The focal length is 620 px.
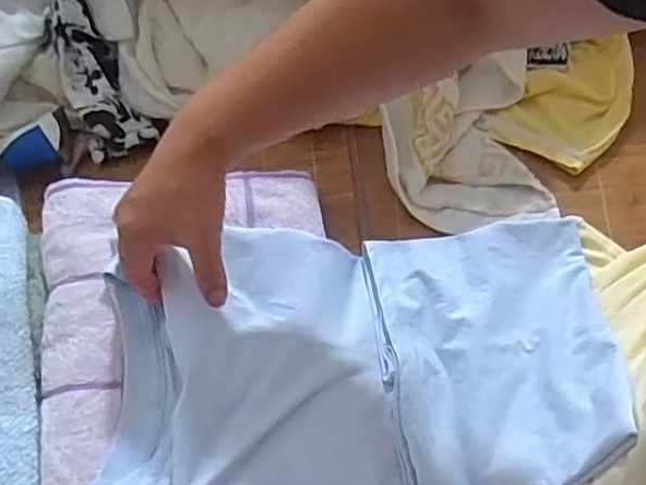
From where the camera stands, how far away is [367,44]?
388 millimetres

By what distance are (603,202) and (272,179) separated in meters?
0.317

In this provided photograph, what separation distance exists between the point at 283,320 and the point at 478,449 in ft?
0.602

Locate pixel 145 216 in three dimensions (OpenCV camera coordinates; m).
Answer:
(-0.118, -0.015, 0.433)

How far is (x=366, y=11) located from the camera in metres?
0.377

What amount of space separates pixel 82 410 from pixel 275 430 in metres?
0.143

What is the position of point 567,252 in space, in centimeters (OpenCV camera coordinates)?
(22.3, 0.9, 54.6)

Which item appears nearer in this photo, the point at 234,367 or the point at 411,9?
the point at 411,9

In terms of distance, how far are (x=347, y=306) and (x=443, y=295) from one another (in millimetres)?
85

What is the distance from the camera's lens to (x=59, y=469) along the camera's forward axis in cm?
43.4

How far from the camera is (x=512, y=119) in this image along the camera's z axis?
2.057 feet

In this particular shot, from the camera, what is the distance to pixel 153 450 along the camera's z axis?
44.6cm

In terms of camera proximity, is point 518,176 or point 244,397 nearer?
point 244,397

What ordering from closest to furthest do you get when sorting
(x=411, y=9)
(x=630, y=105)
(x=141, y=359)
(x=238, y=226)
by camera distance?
(x=411, y=9) < (x=141, y=359) < (x=238, y=226) < (x=630, y=105)

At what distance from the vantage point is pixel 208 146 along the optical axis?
41.1 centimetres

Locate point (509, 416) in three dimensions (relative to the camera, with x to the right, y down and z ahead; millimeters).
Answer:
(147, 137, 463)

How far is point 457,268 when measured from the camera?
0.546 m

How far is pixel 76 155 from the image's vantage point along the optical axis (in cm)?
66.6

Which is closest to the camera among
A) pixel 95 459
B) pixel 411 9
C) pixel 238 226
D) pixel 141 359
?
pixel 411 9

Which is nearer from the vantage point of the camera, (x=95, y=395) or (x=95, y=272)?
(x=95, y=395)

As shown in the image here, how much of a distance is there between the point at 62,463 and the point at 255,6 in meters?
0.445

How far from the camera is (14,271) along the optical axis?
0.522m

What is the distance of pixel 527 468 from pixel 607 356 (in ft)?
0.358
